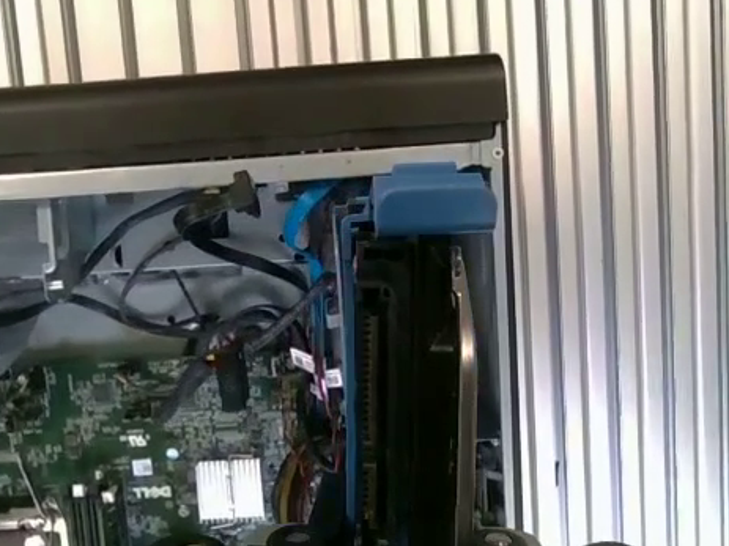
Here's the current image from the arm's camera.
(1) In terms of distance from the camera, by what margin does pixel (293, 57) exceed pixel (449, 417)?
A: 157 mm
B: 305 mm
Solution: B
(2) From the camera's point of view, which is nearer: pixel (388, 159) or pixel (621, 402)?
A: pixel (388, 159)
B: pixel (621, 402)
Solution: A
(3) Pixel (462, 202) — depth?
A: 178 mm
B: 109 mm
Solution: B
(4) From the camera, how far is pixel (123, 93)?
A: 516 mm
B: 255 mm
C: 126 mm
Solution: B
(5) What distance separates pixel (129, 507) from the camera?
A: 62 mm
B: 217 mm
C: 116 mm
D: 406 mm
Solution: D
